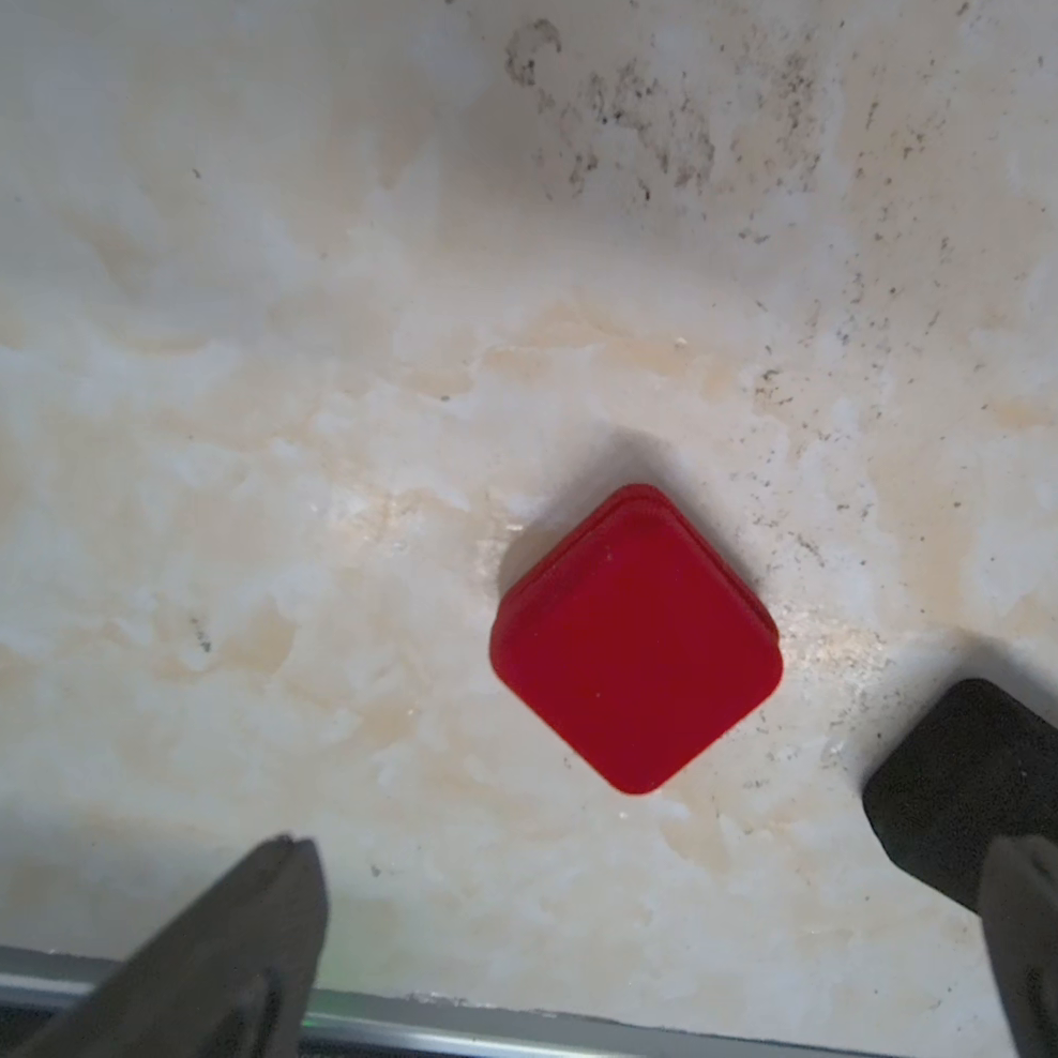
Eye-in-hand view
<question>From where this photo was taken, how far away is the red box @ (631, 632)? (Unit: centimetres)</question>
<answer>~16.5 centimetres</answer>
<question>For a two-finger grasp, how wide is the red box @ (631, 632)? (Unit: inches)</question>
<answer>~2.2 inches</answer>
